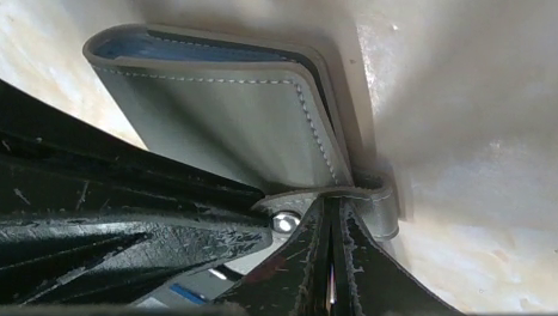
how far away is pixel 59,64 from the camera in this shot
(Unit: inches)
Its depth is about 8.6 in.
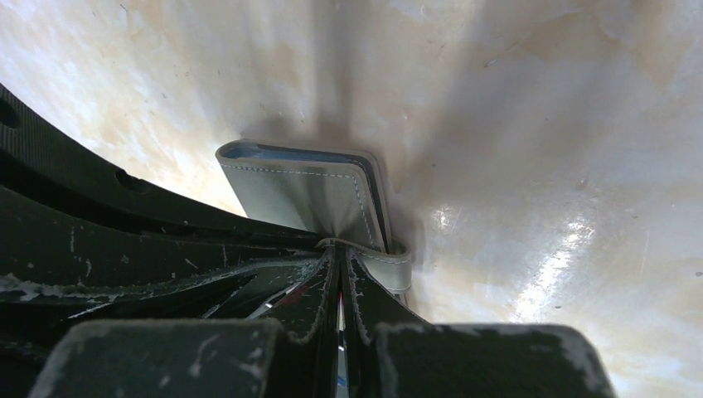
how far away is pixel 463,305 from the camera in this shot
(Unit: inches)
Its depth is about 6.2 in.
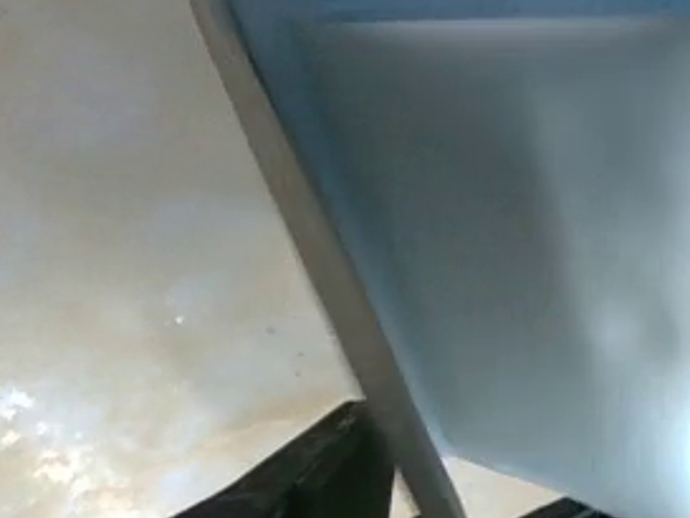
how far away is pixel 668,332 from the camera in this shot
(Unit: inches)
Its depth is about 5.2 in.
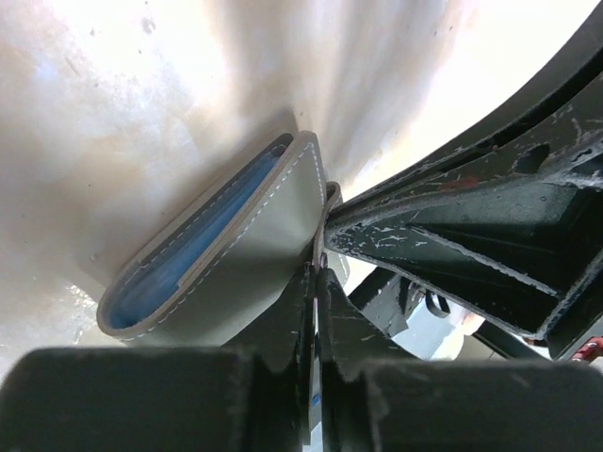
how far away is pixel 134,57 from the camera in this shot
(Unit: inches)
Its depth is about 3.2 in.
